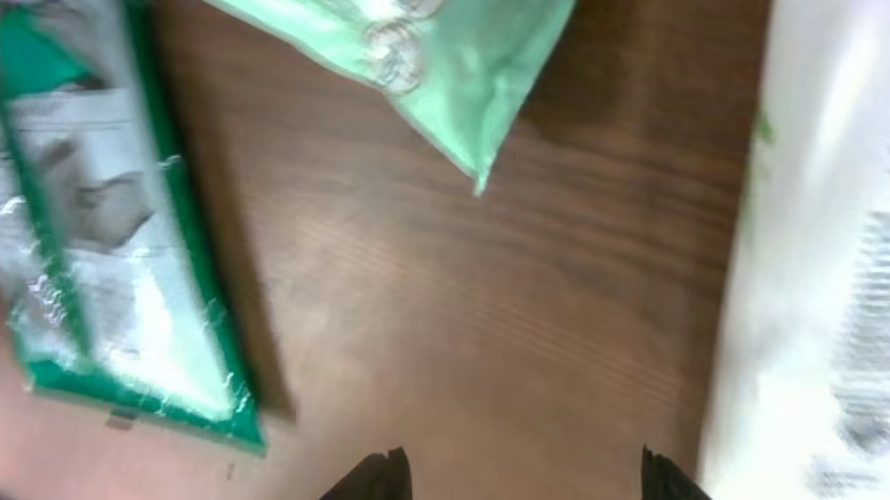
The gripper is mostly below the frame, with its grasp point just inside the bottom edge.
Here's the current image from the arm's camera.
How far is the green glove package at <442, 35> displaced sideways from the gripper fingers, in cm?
Left by 1.3 cm
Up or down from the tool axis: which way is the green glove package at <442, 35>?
Up
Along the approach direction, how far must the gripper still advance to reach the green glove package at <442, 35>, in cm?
4.0 cm
